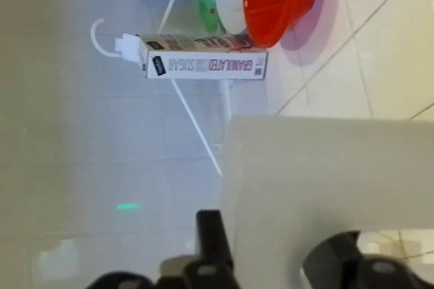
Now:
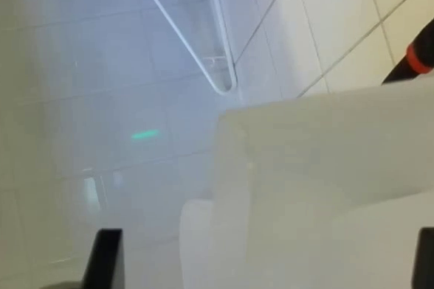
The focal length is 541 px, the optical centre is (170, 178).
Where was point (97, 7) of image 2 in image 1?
[122, 87]
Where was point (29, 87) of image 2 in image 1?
[53, 149]
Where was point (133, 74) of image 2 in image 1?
[147, 150]
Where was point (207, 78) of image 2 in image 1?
[212, 163]
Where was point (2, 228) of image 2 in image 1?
[8, 275]
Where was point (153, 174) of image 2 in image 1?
[153, 242]
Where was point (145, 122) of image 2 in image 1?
[152, 194]
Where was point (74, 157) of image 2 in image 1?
[84, 217]
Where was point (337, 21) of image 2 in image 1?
hidden
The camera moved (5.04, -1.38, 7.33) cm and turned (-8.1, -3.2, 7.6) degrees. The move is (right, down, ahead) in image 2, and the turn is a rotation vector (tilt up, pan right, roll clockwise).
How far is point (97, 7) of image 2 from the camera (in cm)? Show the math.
Match in image 1: (122, 87)
Lens distortion: small
Without the rotation = (122, 87) rotated by (8.1, 3.2, -7.6) degrees = (134, 12)
Disparity in x = 134 − 97 = 37 px
Pixels from centre = 134 − 170 = -36 px
Depth = (focal length × move right − pixels from centre × move ahead) / disparity = (541 × 5.04 − (-36) × 7.33) / 37 = (2726.64 − (-263.88)) / 37 = 2990.52 / 37 = 80.8 cm
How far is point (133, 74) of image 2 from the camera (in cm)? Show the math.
Match in image 1: (147, 150)
Lens distortion: small
Without the rotation = (147, 150) rotated by (8.1, 3.2, -7.6) degrees = (168, 74)
Disparity in x = 168 − 133 = 35 px
Pixels from centre = 168 − 170 = -2 px
Depth = (focal length × move right − pixels from centre × move ahead) / disparity = (541 × 5.04 − (-2) × 7.33) / 35 = (2726.64 − (-14.66)) / 35 = 2741.3 / 35 = 78.3 cm
